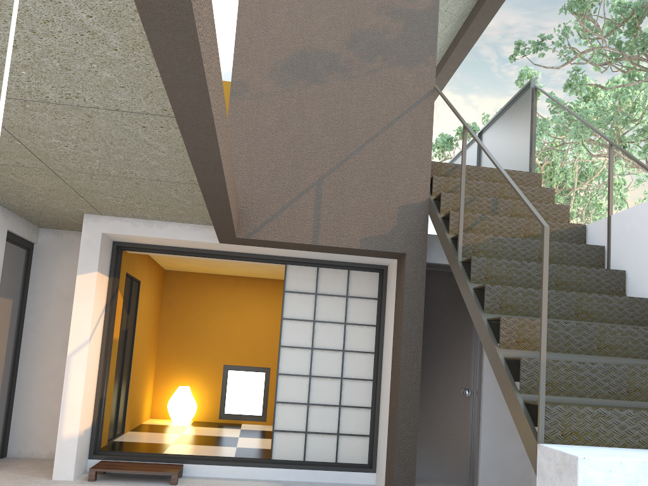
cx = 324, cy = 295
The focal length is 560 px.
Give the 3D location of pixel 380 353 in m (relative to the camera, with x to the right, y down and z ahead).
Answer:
(0.53, 0.54, 5.25)

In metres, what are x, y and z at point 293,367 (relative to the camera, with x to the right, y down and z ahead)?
(-0.29, 0.68, 5.25)

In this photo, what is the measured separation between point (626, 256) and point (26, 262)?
5.14 meters

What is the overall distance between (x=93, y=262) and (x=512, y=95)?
15.9m

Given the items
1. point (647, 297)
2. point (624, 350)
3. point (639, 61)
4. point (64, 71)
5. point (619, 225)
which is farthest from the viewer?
point (639, 61)

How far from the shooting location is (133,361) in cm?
634

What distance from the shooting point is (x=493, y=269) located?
375 cm

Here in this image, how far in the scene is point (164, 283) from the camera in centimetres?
784

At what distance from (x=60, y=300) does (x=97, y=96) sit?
347 cm

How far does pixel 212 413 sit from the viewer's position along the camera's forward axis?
25.4 feet

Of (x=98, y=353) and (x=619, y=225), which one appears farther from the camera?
(x=98, y=353)

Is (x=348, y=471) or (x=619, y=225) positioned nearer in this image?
(x=619, y=225)

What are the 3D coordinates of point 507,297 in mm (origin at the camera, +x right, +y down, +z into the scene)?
(1145, 8, 3480)

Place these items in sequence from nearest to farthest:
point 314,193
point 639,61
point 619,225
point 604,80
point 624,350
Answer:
point 624,350, point 619,225, point 314,193, point 639,61, point 604,80

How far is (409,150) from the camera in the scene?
4.78 metres

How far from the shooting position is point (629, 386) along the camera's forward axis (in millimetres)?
2975

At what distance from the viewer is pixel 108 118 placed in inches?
105

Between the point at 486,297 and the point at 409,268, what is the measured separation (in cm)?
127

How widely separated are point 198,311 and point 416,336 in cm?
411

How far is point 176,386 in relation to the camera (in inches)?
304

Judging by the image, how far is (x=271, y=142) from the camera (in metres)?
4.65

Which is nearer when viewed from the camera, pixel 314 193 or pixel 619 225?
pixel 619 225

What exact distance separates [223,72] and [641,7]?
539cm
